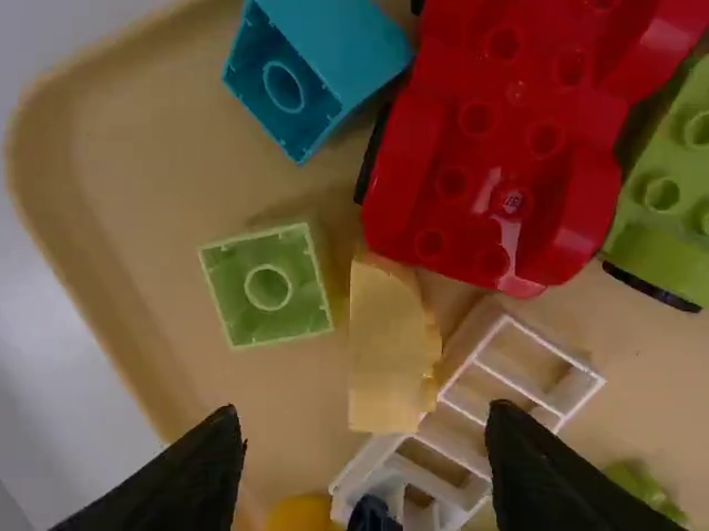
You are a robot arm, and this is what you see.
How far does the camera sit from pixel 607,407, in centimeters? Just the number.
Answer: 14.7
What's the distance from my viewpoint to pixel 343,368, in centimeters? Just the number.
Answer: 15.2
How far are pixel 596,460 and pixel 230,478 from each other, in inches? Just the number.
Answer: 5.2
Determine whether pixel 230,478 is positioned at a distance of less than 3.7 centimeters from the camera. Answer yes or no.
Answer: no
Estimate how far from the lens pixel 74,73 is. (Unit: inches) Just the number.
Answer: 5.0
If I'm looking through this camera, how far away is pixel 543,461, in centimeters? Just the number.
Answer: 6.7
